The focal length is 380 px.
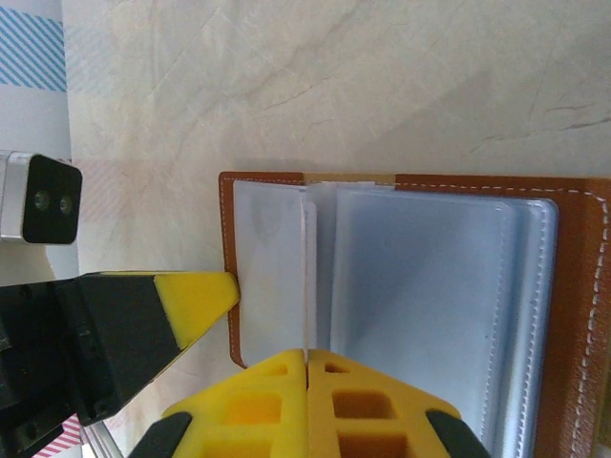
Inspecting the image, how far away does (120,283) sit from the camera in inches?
6.39

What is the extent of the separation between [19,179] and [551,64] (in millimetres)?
202

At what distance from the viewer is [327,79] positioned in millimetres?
143

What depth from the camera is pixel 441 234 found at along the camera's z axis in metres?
0.107

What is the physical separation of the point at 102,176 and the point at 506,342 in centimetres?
37.5

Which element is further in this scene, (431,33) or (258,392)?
(431,33)

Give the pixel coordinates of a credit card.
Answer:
(309,277)

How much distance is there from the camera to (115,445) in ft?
1.389

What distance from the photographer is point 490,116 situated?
0.102 m

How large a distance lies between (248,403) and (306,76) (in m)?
0.125

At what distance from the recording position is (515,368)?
0.316 ft

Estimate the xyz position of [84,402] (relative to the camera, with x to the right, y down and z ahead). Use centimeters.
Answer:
(-9.5, 7.5, 16.3)

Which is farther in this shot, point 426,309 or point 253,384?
point 426,309

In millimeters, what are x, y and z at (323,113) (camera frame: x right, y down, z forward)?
(9, -46, 147)

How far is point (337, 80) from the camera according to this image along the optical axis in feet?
0.459

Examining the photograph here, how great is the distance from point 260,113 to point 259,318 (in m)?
0.097

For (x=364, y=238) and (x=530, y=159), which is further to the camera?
(x=364, y=238)

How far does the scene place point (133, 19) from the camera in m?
0.276
